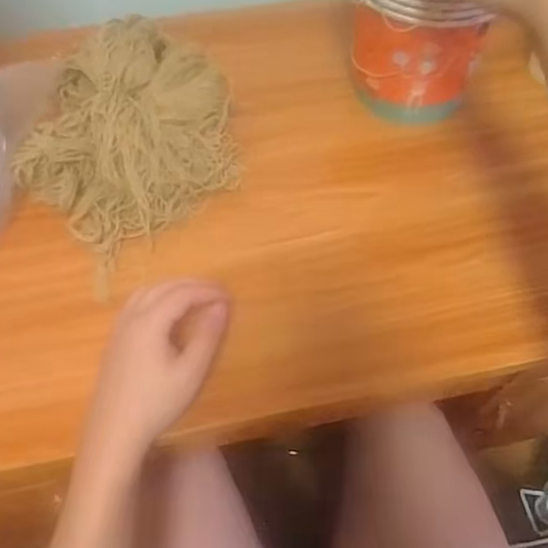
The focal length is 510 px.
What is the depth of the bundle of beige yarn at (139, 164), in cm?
51.4
